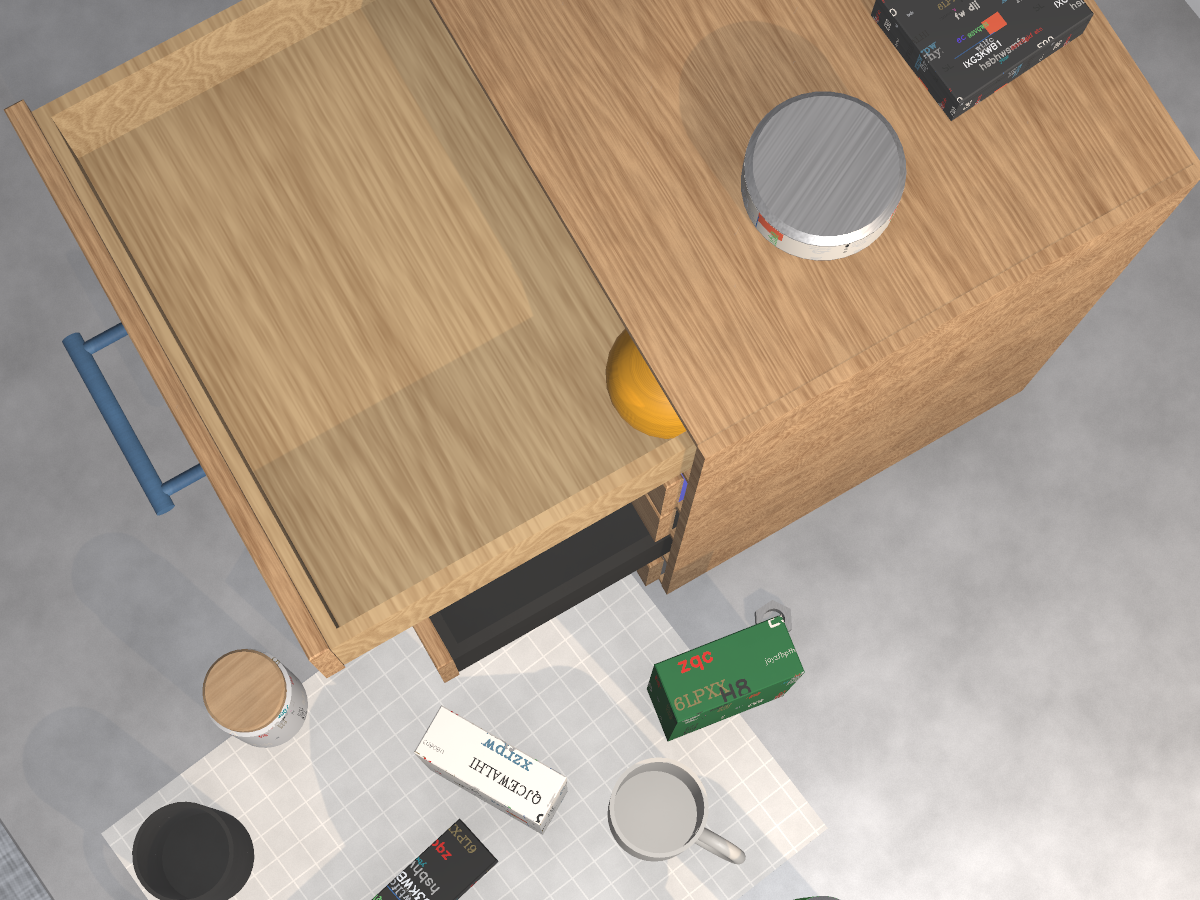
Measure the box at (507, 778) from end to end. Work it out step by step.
Actual span ≈ 9.9 cm
Edge pixels: (426, 732), (558, 807)
Span in the image = √((558 - 426)² + (807 - 732)²) = 152 px
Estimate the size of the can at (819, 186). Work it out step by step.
Actual span ≈ 8.9 cm
Edge pixels: (796, 256), (849, 96)
Span in the image = √((849 - 796)² + (256 - 96)²) = 169 px
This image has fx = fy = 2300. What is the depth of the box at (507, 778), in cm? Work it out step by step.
Depth = focal length × actual span / span in the image = 2300 × 9.9 / 152 = 149.8 cm
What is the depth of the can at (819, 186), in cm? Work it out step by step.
Depth = focal length × actual span / span in the image = 2300 × 8.9 / 169 = 121.1 cm
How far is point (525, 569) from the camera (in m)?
1.591
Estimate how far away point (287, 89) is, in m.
1.343
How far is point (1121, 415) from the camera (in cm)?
173.2
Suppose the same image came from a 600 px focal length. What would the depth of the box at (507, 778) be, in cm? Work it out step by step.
Depth = focal length × actual span / span in the image = 600 × 9.9 / 152 = 39.1 cm
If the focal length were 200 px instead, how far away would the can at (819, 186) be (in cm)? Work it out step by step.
Depth = focal length × actual span / span in the image = 200 × 8.9 / 169 = 10.5 cm
